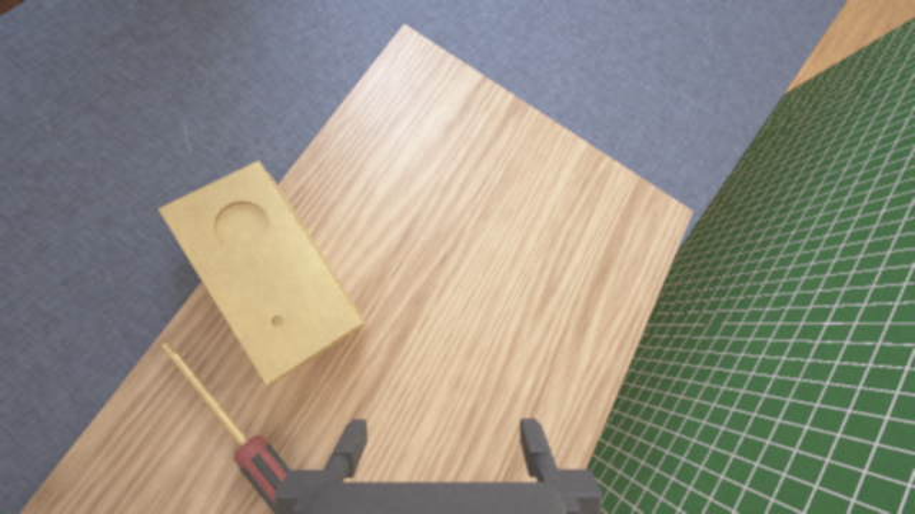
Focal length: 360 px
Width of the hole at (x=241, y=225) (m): 0.03 m
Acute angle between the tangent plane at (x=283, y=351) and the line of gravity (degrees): 90 deg
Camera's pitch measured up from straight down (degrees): 15 deg
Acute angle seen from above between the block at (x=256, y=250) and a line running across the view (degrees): 56 deg
